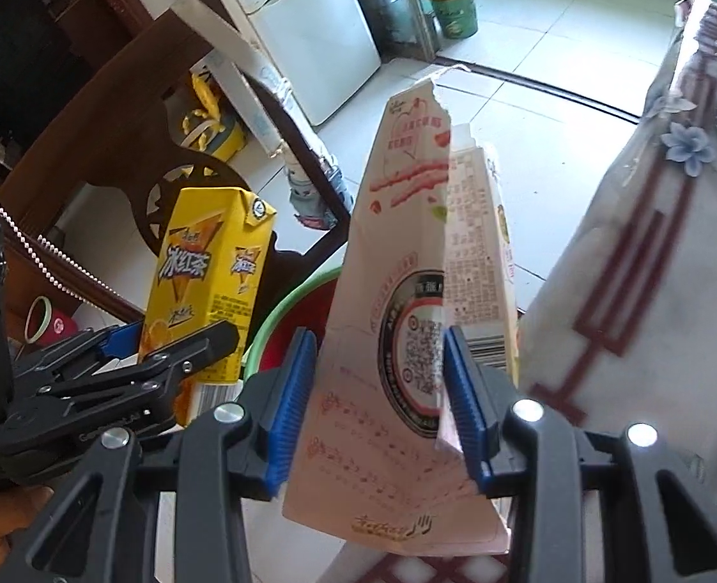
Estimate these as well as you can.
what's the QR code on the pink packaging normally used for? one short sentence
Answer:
It's scanned with a phone to open a link or get information.
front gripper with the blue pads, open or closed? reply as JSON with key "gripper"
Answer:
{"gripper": "open"}
Q: distance between the green bin seen at (452, 4) and the basin seen at (299, 310), in cm?
Answer:
170.1
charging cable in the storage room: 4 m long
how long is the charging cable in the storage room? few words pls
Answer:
4 m long
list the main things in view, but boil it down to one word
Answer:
Cartons
